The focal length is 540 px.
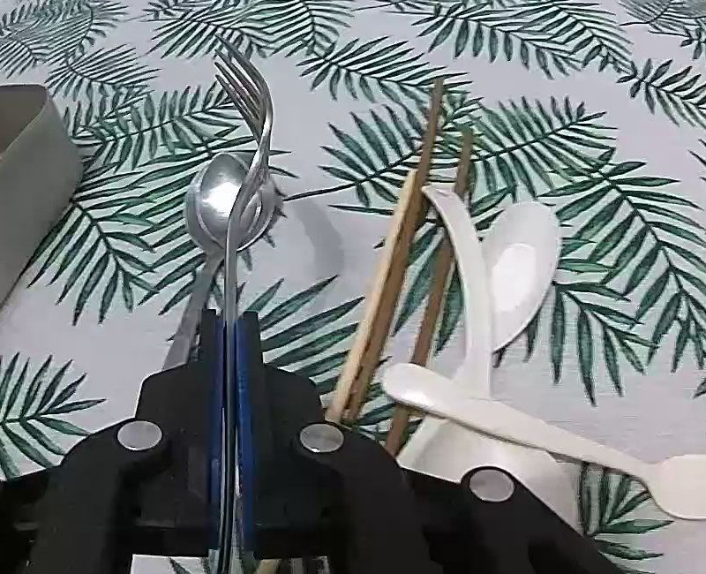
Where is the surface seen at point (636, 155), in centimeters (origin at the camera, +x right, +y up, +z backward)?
(15.7, 6.2, -26.1)

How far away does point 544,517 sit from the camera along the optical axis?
0.231 ft

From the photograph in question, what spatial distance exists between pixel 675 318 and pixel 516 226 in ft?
0.273

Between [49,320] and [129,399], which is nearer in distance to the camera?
[129,399]

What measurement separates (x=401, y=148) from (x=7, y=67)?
1.197ft

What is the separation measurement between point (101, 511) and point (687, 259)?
0.812ft

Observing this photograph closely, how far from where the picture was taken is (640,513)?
0.159m

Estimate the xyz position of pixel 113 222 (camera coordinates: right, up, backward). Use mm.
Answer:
(-119, 31, -253)

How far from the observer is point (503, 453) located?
176 mm

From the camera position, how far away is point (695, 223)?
0.230 meters

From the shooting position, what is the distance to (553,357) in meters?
0.199

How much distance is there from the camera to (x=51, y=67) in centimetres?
36.9

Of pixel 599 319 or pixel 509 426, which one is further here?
pixel 599 319

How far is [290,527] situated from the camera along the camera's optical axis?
0.073 meters

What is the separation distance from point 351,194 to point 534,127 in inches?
4.36

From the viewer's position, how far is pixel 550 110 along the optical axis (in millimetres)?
286

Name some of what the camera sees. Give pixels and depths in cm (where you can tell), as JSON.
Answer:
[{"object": "leaf-print cloth", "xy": [673, 130], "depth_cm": 27.2}, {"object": "metal fork", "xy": [254, 117]}, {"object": "white plastic fork", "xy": [700, 479]}, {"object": "metal spoon", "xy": [219, 196]}]

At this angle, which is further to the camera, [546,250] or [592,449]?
[546,250]
